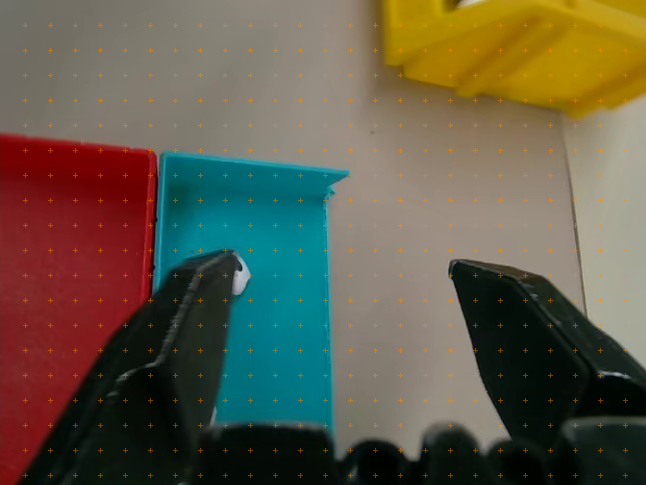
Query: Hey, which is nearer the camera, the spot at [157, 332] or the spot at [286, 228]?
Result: spot at [157, 332]
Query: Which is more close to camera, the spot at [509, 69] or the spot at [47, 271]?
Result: spot at [47, 271]
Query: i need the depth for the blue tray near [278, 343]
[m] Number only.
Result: 0.168
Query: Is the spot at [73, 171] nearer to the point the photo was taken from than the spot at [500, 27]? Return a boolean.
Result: true
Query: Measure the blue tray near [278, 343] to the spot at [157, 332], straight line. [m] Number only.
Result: 0.109
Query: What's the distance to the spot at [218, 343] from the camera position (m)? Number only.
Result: 0.081
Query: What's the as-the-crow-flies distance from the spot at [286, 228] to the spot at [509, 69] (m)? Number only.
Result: 0.140
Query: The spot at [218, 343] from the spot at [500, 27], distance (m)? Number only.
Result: 0.174
